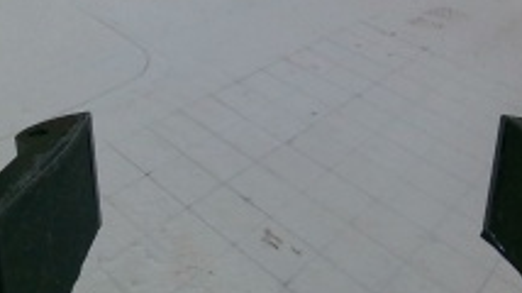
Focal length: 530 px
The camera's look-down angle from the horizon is 39 degrees.
